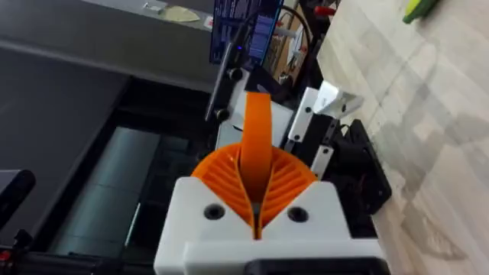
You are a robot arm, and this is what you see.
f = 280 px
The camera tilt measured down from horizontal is 6°.
